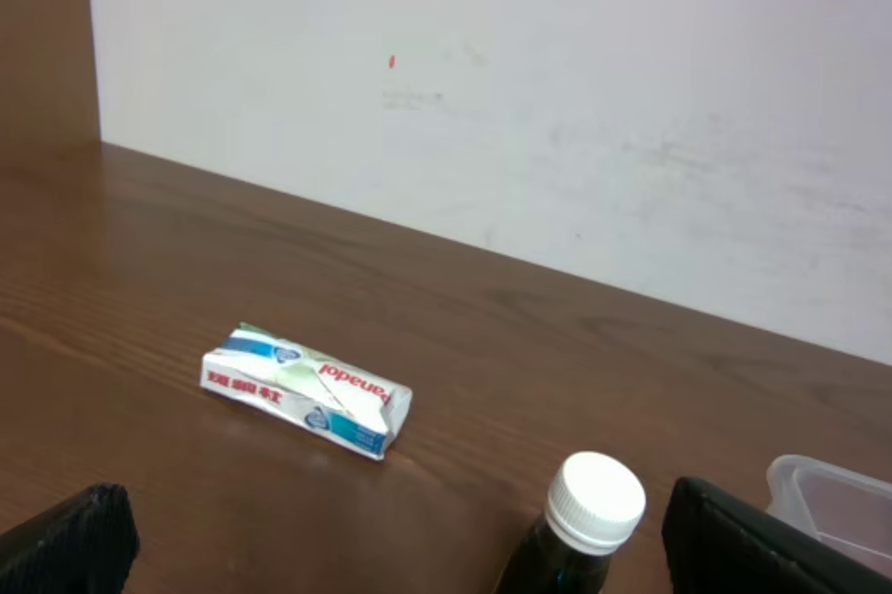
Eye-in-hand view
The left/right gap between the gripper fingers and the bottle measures 5.9 cm to the right.
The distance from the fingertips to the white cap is 11.6 cm.
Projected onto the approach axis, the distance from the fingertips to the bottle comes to 6.2 cm.
